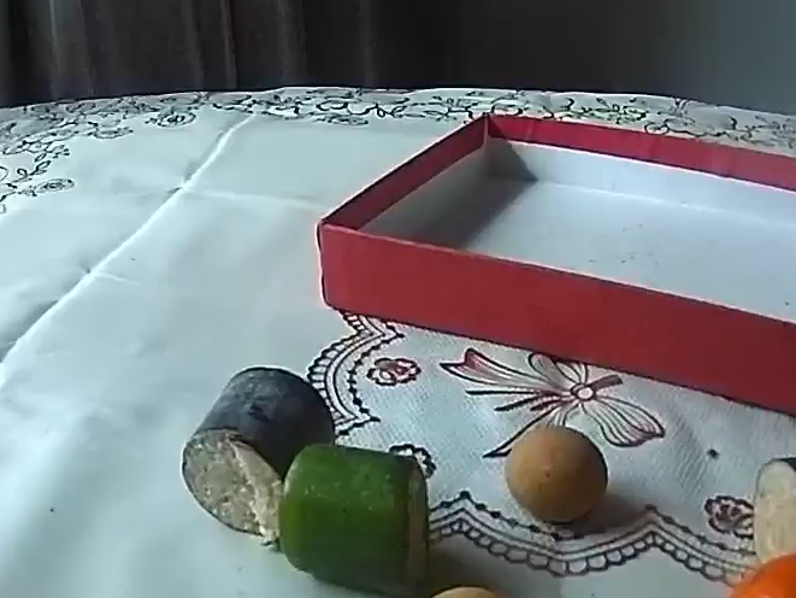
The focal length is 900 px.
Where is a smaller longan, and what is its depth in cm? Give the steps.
Pixel: (555, 469)
Edge pixels: (520, 438), (592, 509)
Apparent size = √((592 - 520)² + (509 - 438)²) = 101 px
True size ≈ 2.7 cm
Depth = focal length · true size / apparent size = 900 · 2.7 / 101 = 24.1 cm
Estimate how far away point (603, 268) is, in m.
0.358
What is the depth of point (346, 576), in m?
0.212
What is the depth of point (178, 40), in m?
0.890
